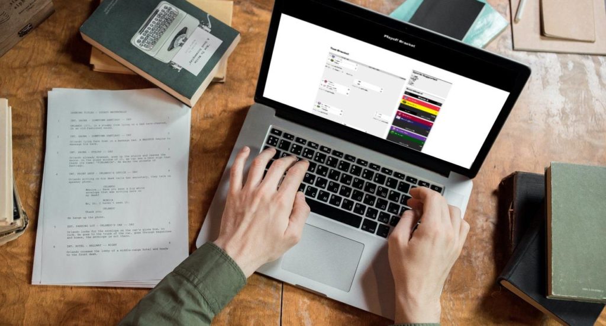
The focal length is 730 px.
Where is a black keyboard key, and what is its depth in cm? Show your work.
Pixel: (334, 214)
Endpoints: (307, 203), (361, 223)
Apparent size = √((361 - 307)² + (223 - 203)²) = 58 px
True size ≈ 8.1 cm
Depth = focal length × true size / apparent size = 730 × 8.1 / 58 = 101.9 cm
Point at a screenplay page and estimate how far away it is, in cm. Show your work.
Pixel: (112, 189)
Endpoints: (99, 285), (126, 90)
Apparent size = √((126 - 99)² + (285 - 90)²) = 197 px
True size ≈ 28.2 cm
Depth = focal length × true size / apparent size = 730 × 28.2 / 197 = 104.5 cm
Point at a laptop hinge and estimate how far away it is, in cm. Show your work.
Pixel: (332, 133)
Endpoints: (274, 111), (449, 173)
Apparent size = √((449 - 274)² + (173 - 111)²) = 186 px
True size ≈ 26.6 cm
Depth = focal length × true size / apparent size = 730 × 26.6 / 186 = 104.4 cm
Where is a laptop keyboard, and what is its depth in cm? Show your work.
Pixel: (349, 184)
Endpoints: (266, 144), (403, 210)
Apparent size = √((403 - 266)² + (210 - 144)²) = 152 px
True size ≈ 21.8 cm
Depth = focal length × true size / apparent size = 730 × 21.8 / 152 = 104.7 cm
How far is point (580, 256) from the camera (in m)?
0.97
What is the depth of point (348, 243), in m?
1.02
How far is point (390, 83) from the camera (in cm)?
96.9
